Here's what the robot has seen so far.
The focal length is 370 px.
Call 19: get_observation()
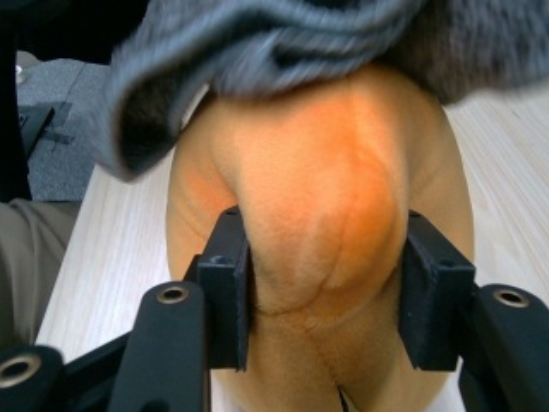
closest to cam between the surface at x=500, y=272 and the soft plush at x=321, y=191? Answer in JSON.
{"result": "soft plush at x=321, y=191"}
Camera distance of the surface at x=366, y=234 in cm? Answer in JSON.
{"result_cm": 7.3}
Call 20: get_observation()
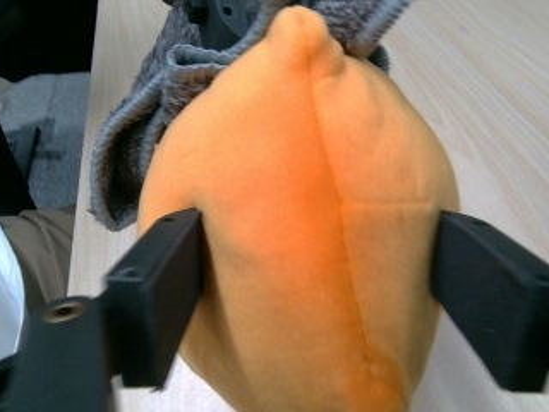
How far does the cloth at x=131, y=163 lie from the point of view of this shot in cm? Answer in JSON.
{"result_cm": 14.7}
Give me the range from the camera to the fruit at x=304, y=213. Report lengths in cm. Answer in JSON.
{"result_cm": 8.1}
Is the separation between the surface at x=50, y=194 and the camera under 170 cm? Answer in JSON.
{"result": true}
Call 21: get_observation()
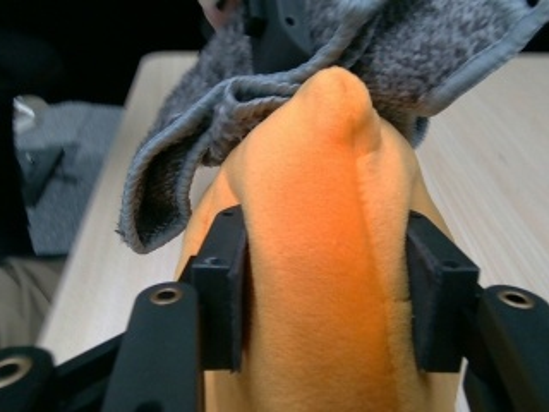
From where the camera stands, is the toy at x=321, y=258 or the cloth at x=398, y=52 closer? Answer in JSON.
{"result": "toy"}
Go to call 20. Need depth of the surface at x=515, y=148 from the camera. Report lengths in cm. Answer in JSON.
{"result_cm": 24.7}
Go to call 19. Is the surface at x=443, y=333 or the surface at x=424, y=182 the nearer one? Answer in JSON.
{"result": "surface at x=443, y=333"}
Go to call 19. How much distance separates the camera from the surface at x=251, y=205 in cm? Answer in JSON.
{"result_cm": 8.0}
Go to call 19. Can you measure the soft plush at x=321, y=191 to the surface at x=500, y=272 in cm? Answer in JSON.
{"result_cm": 19.0}
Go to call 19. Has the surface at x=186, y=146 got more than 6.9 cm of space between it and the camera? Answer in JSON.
{"result": true}
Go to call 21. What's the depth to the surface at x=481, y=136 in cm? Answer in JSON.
{"result_cm": 35.6}
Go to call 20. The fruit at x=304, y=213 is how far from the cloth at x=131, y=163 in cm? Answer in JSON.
{"result_cm": 9.3}
